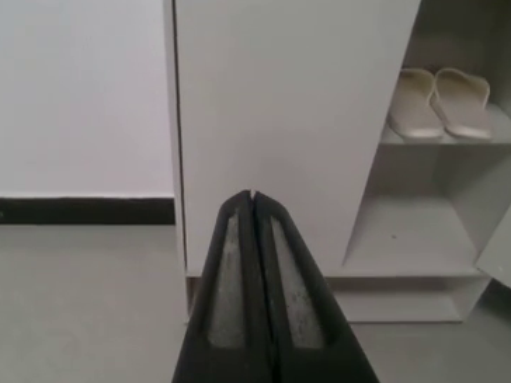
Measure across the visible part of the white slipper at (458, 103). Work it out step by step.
Real size ≈ 9.2 cm
Endpoints: (431, 103), (486, 103)
Size in pixels = 486 - 431 = 55 px
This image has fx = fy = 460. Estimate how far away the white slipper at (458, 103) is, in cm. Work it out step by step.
Distance = focal length · real size / size in pixels = 460 · 9.2 / 55 = 76.9 cm
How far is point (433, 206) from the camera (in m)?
0.947
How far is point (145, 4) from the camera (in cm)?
77.7
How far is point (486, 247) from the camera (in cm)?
79.7
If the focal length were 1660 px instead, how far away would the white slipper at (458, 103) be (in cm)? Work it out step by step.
Distance = focal length · real size / size in pixels = 1660 · 9.2 / 55 = 277.7 cm
